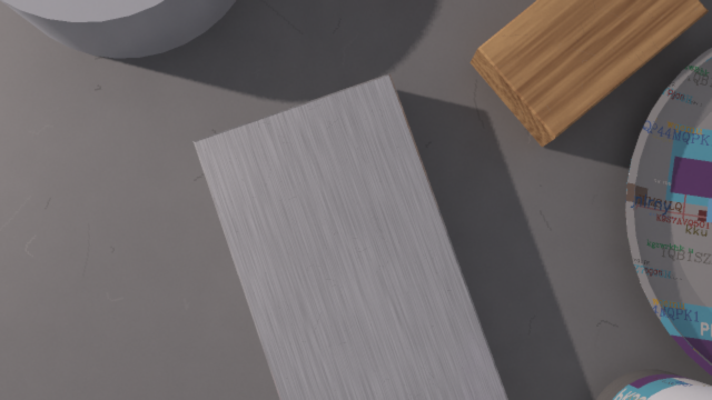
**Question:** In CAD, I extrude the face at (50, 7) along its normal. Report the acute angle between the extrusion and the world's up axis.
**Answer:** 0°.

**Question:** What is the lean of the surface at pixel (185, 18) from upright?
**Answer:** 0°.

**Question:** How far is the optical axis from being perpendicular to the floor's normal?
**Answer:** 85°.

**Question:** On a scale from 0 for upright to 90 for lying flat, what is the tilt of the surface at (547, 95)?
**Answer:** 90°.

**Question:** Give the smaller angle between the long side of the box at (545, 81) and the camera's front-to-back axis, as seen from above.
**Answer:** 53°.

